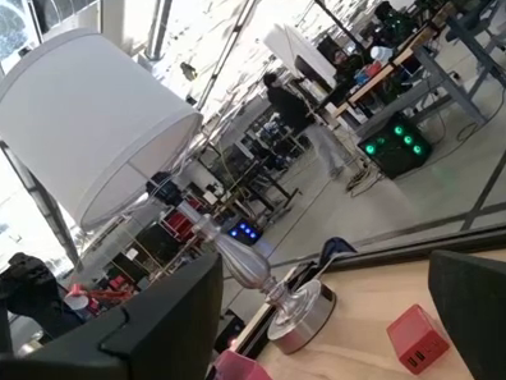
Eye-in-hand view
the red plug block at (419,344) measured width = 4.4cm
